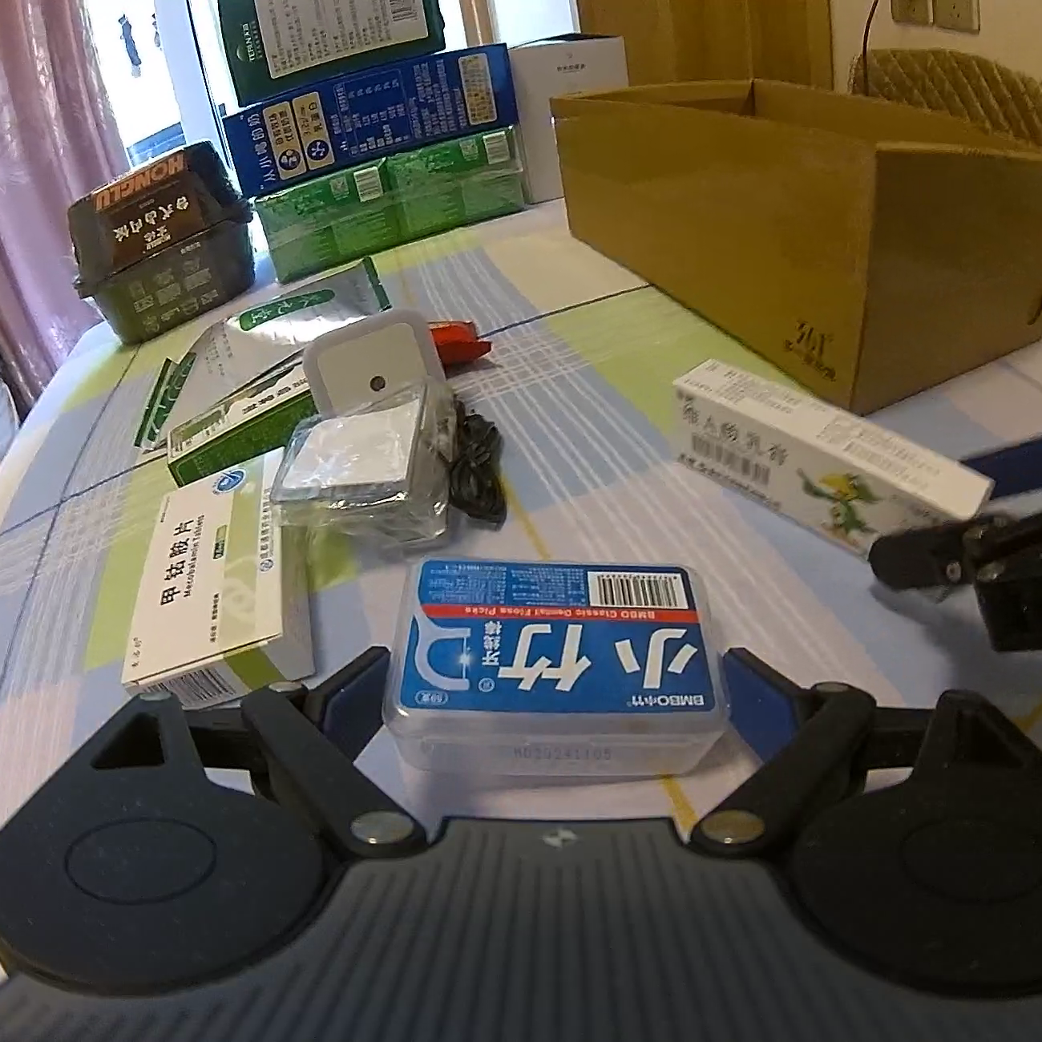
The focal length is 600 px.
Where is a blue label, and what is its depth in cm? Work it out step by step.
Location: (555, 650)
Edge pixels: (410, 633), (703, 642)
Size in pixels = sqrt((703 - 410)^2 + (642 - 633)^2) = 293 px
Real size ≈ 7.2 cm
Distance from the camera = focal length * real size / size in pixels = 600 * 7.2 / 293 = 14.7 cm
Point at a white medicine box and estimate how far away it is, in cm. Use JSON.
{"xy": [207, 594], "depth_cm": 19.6}
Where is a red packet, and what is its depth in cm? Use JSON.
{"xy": [459, 349], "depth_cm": 33.4}
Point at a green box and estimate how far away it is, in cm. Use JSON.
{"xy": [227, 434], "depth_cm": 27.3}
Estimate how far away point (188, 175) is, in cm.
42.6
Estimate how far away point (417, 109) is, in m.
0.47
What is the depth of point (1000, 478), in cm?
16.6
